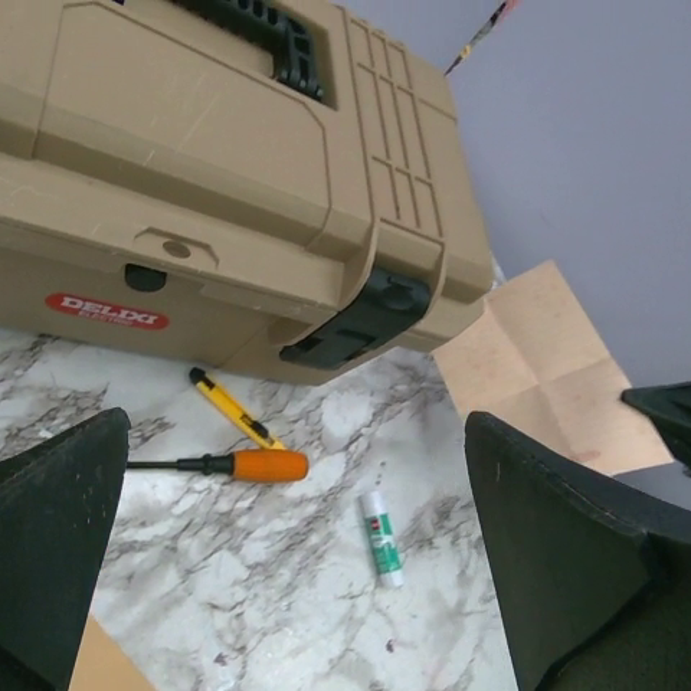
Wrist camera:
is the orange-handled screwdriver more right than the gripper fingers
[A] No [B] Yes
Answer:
A
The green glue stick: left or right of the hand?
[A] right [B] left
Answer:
A
